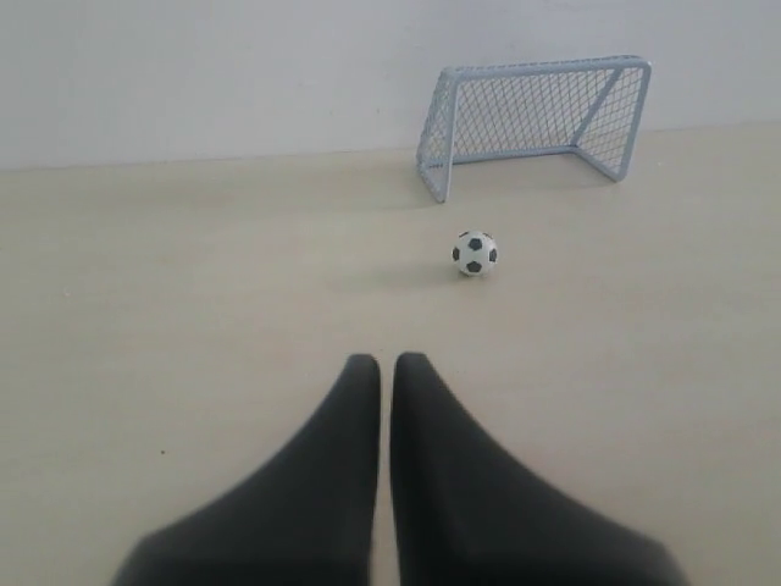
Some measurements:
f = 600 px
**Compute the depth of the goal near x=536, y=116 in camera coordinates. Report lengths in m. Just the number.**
0.672

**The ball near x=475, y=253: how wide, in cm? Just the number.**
3.7

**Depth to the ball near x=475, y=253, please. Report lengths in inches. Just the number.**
18.8

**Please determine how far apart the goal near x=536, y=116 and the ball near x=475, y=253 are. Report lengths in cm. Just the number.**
26.9

